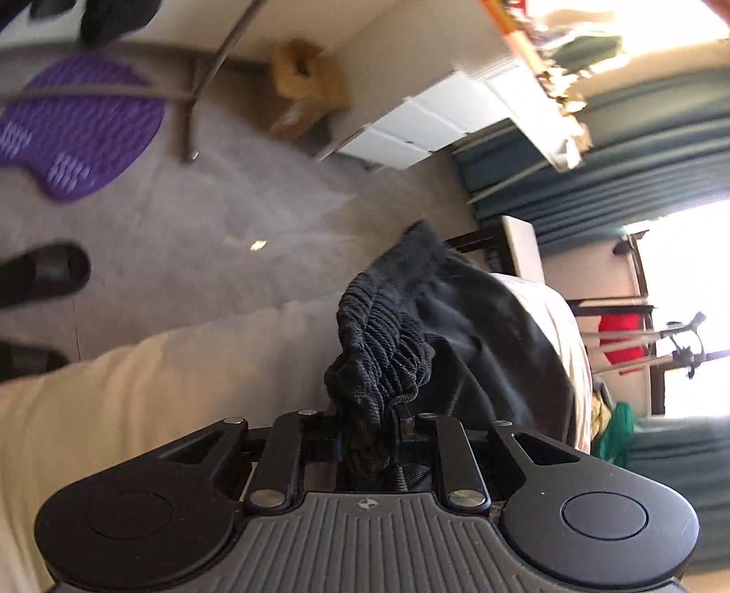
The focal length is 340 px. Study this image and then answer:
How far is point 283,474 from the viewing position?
0.224 ft

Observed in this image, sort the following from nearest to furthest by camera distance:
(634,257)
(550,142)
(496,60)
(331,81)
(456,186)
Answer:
1. (496,60)
2. (331,81)
3. (550,142)
4. (634,257)
5. (456,186)

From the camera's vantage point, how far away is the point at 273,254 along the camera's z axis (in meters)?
1.041

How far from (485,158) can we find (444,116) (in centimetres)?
95.3

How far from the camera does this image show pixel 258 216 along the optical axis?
102.2cm

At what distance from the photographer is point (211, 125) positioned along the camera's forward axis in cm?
93.0

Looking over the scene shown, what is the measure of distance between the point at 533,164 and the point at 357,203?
44.79 inches

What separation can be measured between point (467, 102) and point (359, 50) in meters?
0.435

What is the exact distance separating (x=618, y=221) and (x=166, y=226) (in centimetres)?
212.0

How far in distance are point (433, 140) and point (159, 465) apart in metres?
1.430

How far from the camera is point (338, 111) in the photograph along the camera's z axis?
3.508 ft

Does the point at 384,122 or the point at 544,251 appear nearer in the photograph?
the point at 384,122

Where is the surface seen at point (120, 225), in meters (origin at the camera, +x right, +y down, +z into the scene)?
(-0.657, -0.249, 0.707)

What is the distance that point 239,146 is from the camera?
1002 mm

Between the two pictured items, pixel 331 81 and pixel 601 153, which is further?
pixel 601 153

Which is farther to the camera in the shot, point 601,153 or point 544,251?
point 544,251

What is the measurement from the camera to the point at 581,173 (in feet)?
5.070

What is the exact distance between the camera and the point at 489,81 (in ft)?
2.838

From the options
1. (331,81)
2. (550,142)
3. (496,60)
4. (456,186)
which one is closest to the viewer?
(496,60)

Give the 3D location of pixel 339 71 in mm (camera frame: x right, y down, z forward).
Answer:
(-103, -924, 1029)

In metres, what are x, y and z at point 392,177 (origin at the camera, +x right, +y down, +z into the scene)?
(0.127, -0.691, 1.572)

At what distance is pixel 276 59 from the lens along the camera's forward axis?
92.3cm

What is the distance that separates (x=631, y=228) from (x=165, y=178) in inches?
90.47
